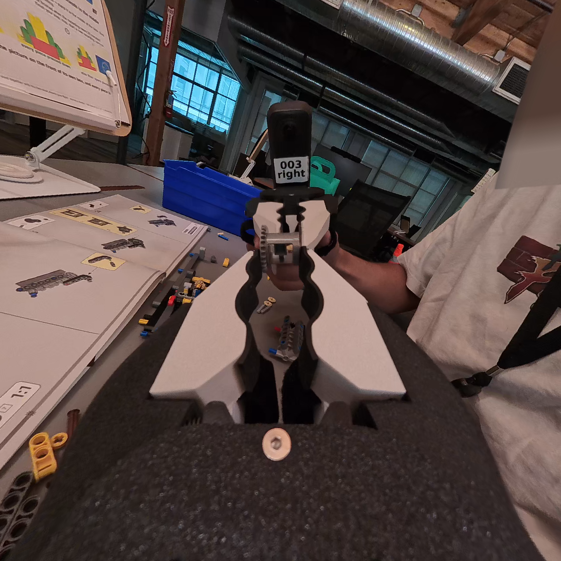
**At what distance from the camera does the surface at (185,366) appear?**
Roughly 7.0 centimeters.

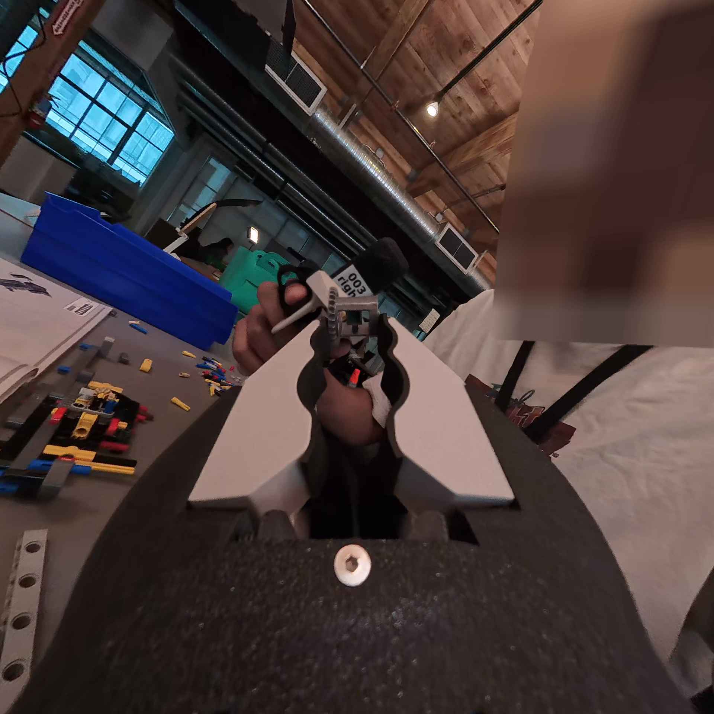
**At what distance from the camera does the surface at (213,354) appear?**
Roughly 55.7 centimeters.

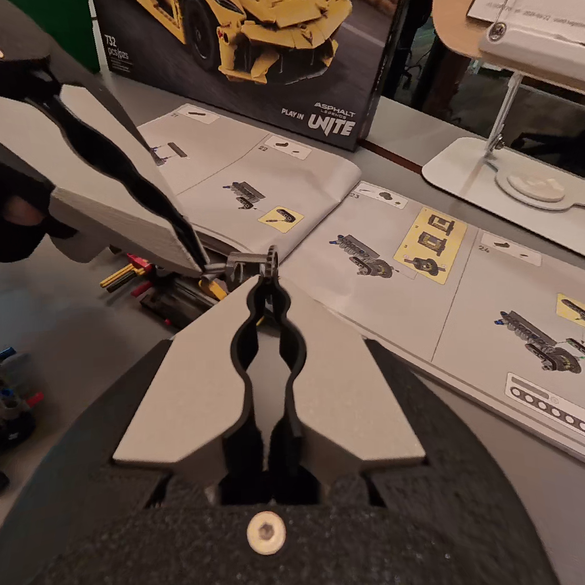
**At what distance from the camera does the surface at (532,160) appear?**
Roughly 45.8 centimeters.

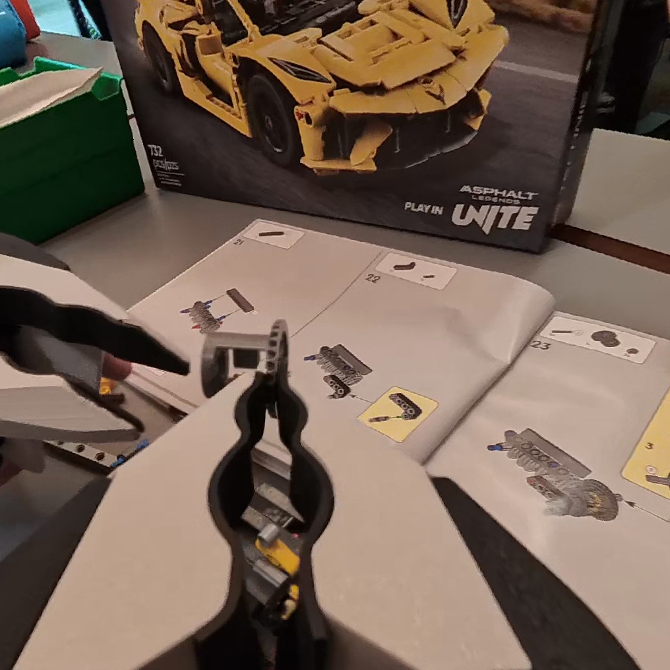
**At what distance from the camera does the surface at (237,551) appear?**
Roughly 7.5 centimeters.

